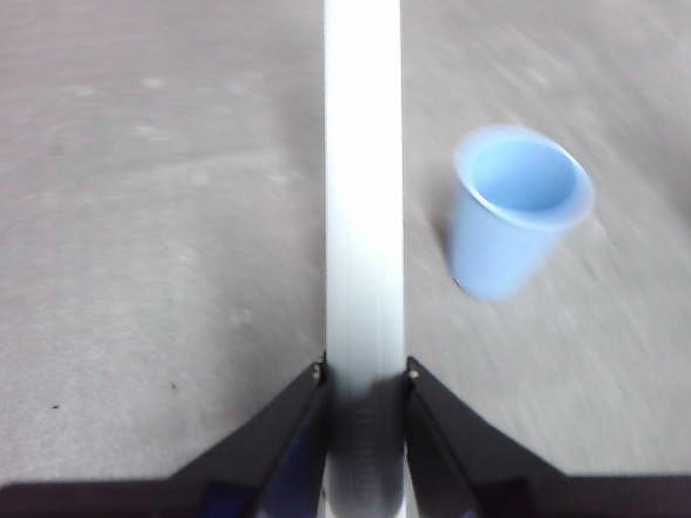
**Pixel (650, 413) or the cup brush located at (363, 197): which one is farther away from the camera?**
That would be pixel (650, 413).

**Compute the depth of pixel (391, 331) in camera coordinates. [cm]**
Around 11.6 centimeters.

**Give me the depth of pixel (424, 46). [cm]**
The camera is 62.8 centimeters from pixel (424, 46).

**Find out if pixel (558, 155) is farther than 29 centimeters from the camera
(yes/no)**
Yes

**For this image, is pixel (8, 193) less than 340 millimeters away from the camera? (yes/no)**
No

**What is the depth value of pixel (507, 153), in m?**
About 0.377 meters from the camera.

